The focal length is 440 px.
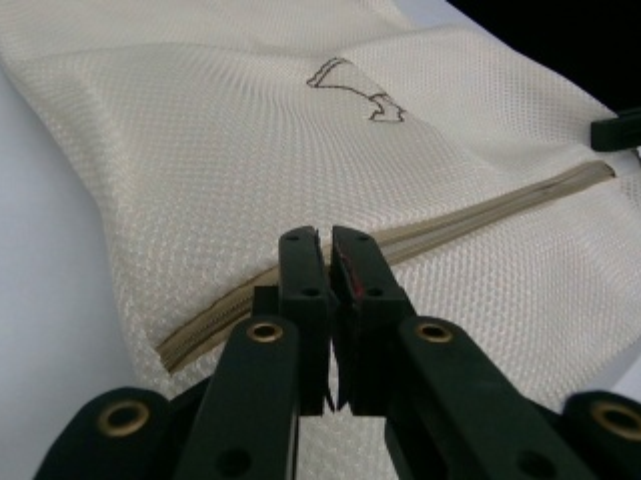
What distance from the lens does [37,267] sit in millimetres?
170

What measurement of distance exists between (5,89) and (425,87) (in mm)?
294

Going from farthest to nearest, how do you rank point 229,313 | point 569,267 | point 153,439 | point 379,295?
point 569,267
point 229,313
point 379,295
point 153,439

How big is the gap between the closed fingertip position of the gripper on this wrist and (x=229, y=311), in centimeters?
3.6

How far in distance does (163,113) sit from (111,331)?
0.103 meters

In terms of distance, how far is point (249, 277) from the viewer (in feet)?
0.461

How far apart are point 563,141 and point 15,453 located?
39.4 cm

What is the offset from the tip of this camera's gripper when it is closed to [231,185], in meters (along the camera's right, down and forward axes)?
(-0.037, -0.031, 0.066)

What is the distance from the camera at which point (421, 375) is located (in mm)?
65

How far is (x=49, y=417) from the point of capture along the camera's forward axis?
0.141 metres

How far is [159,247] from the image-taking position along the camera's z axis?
148mm

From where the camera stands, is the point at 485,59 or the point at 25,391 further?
the point at 485,59

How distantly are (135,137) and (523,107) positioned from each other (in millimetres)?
315

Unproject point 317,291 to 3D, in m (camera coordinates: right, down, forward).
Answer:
(-0.001, 0.010, 0.083)

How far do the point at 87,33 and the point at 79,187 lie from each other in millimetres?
136

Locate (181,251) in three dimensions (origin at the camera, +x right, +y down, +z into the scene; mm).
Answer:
(-49, 4, 148)

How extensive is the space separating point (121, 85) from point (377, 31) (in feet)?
1.017

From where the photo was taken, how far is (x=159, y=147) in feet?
0.611

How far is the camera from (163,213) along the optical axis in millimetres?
161

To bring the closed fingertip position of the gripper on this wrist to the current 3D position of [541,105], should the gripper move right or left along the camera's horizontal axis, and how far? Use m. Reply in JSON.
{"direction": "right", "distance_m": 0.180}

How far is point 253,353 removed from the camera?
67 millimetres

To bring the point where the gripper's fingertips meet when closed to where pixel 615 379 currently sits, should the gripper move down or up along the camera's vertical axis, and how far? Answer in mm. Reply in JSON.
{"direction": "down", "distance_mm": 70}

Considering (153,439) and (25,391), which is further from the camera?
(25,391)

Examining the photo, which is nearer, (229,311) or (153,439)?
(153,439)

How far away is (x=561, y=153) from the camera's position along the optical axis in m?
0.334

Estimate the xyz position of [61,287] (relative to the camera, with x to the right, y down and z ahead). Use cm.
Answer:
(-10.7, 1.9, 16.9)

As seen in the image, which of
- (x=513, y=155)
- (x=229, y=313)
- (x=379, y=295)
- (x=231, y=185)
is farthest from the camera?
(x=513, y=155)
